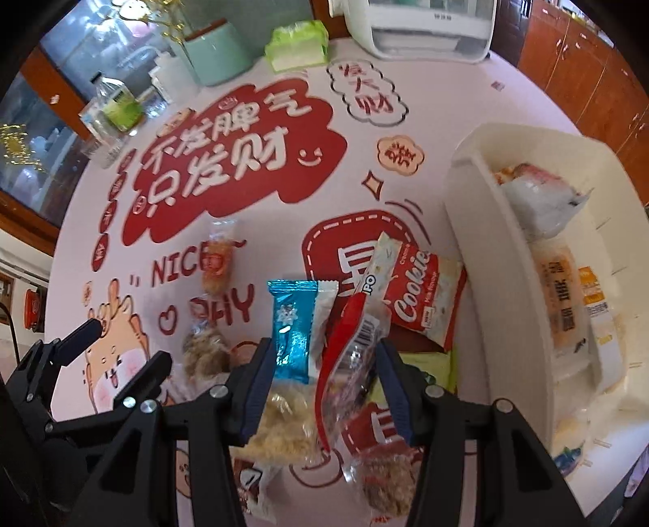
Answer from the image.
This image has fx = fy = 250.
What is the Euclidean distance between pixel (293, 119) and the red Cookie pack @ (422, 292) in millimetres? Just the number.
254
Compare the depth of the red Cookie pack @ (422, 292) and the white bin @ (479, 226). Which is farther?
red Cookie pack
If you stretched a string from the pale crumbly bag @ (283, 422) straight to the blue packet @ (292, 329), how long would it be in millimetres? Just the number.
63
